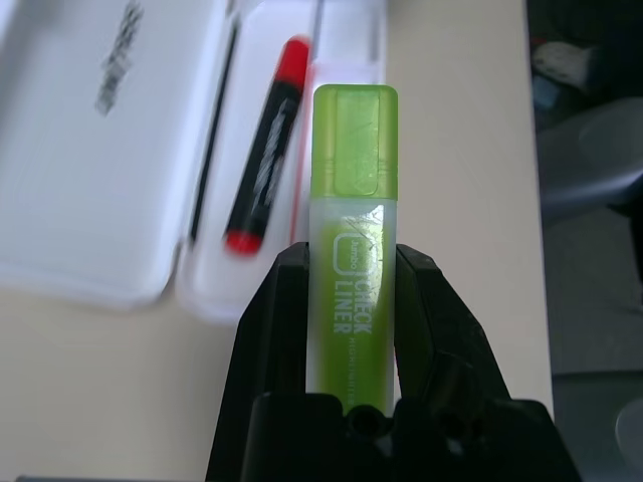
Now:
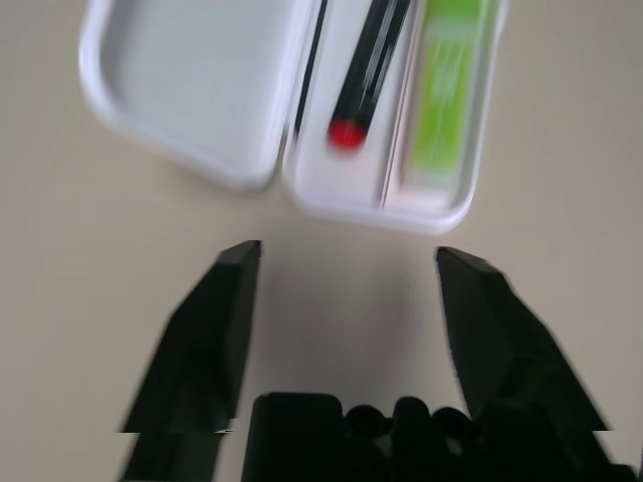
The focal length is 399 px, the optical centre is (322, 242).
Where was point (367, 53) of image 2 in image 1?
[257, 165]
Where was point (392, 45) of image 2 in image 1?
[282, 156]
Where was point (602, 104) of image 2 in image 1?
[470, 206]
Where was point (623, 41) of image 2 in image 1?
[480, 152]
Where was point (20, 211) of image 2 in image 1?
out of view
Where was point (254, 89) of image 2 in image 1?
[145, 202]
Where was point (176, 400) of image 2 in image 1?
on the gripper
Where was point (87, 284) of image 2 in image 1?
out of view
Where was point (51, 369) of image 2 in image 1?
out of view
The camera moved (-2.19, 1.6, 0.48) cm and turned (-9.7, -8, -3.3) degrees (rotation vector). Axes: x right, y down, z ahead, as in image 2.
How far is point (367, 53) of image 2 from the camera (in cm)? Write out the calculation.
Match in image 1: (257, 165)
Lens distortion: small
Without the rotation = (257, 165) rotated by (9.7, 8, 3.3) degrees = (318, 91)
Parallax in x = 318 − 367 = -49 px
Pixels from centre = 318 − 322 = -4 px
Depth = (focal length × move right − pixels from centre × move ahead) / parallax = (399 × (-2.19) − (-4) × 0.48) / (-49) = (-873.81 − (-1.92)) / (-49) = -871.89 / (-49) = 17.8 cm
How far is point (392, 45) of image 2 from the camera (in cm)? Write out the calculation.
Match in image 1: (282, 156)
Lens distortion: small
Without the rotation = (282, 156) rotated by (9.7, 8, 3.3) degrees = (345, 82)
Parallax in x = 345 − 392 = -47 px
Pixels from centre = 345 − 322 = 23 px
Depth = (focal length × move right − pixels from centre × move ahead) / parallax = (399 × (-2.19) − 23 × 0.48) / (-47) = (-873.81 − 11.04) / (-47) = -884.85 / (-47) = 18.8 cm
